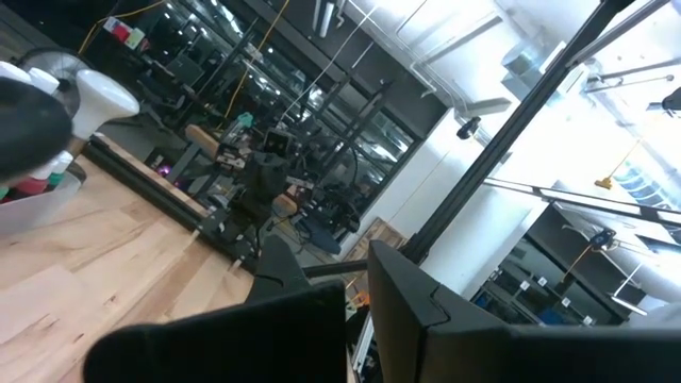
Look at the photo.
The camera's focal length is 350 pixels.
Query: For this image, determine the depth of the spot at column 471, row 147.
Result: 4.29 m.
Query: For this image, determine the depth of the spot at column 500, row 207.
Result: 4.01 m.
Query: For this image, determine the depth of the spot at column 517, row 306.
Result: 4.23 m.
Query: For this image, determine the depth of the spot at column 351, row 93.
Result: 4.24 m.
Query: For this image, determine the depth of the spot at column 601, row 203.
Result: 3.16 m.
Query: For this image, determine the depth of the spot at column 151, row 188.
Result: 0.73 m.
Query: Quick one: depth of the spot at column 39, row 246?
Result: 0.41 m.
